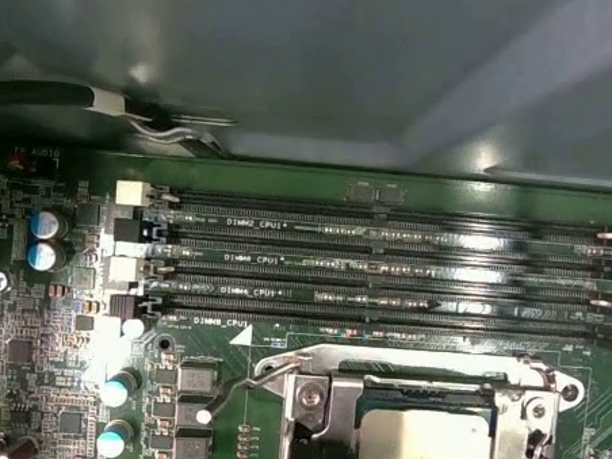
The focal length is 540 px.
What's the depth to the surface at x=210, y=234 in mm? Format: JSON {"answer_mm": 159}
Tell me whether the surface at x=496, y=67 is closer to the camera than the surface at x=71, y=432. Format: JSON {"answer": true}
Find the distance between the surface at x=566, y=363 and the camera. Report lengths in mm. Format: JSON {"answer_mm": 170}
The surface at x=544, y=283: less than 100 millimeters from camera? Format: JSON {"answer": false}
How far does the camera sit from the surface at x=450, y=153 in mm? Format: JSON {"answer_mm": 140}
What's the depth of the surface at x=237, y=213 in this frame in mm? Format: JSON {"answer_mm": 161}
